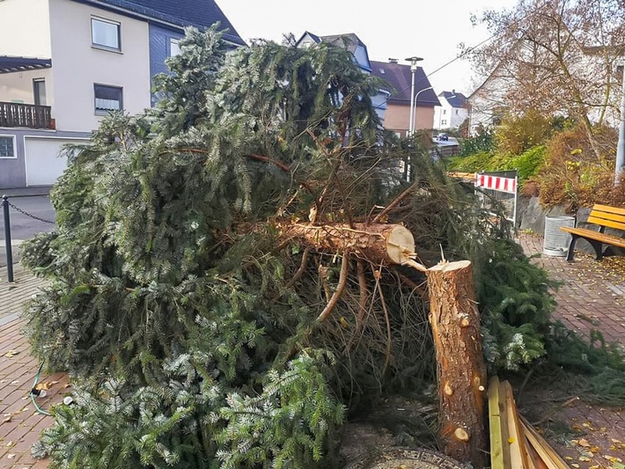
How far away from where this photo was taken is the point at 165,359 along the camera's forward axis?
3.45 meters

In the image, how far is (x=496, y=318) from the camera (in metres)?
3.88

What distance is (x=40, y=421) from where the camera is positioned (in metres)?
3.74

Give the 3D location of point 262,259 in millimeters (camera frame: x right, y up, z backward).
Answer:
(-369, -183, -4004)

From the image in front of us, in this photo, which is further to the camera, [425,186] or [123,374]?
[425,186]

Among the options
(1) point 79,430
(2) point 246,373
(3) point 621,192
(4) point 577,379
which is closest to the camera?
(1) point 79,430

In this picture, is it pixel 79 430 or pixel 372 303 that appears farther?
pixel 372 303

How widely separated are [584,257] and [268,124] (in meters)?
6.97

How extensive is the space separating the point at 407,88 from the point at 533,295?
149ft

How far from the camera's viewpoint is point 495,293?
4258 mm

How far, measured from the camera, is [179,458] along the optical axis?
282cm

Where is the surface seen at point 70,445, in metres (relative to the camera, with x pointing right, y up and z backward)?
(-1.25, -1.09, -2.78)

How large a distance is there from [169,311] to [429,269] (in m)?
1.80

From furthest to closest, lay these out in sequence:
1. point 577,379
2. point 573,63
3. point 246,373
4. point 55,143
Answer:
point 55,143
point 573,63
point 577,379
point 246,373

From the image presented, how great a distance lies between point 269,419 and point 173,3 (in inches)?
1039

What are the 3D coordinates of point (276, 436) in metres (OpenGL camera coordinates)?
(-0.18, -1.00, -2.65)

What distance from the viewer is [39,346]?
4.04 m

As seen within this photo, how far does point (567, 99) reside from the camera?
11.5 meters

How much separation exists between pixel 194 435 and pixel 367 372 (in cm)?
132

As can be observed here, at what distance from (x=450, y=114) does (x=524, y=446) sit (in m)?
75.7

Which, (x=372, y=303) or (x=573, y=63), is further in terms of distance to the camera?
(x=573, y=63)

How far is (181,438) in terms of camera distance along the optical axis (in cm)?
304

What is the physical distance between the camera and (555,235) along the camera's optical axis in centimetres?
946
